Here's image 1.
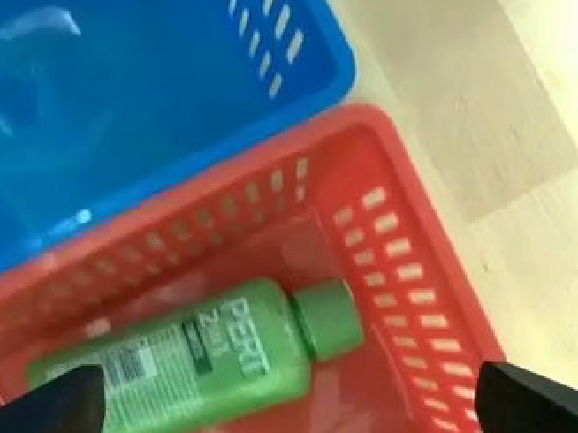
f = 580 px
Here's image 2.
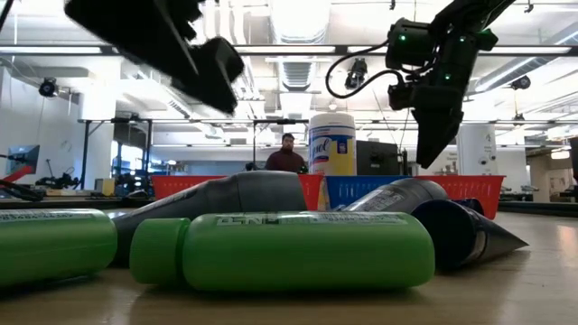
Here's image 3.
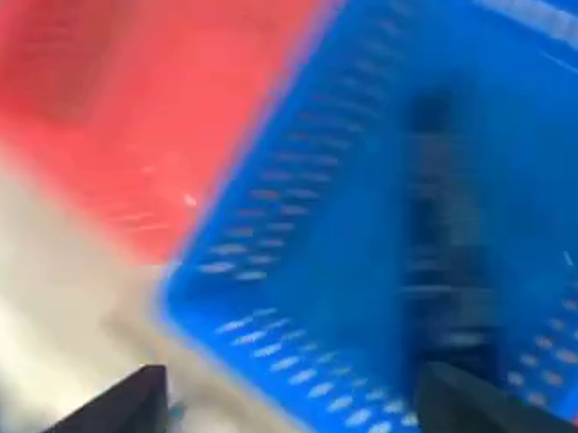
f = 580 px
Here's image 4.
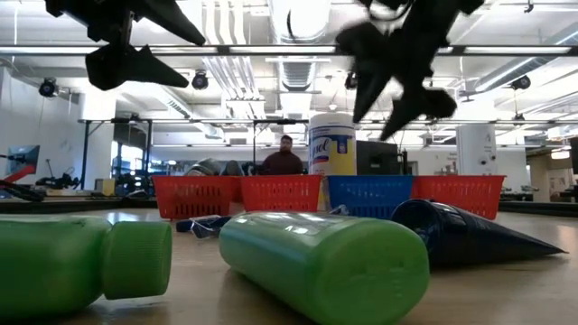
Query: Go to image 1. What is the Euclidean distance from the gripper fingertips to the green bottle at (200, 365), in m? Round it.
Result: About 0.06 meters.
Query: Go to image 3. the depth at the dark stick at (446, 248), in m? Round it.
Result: It's roughly 0.19 meters from the lens.
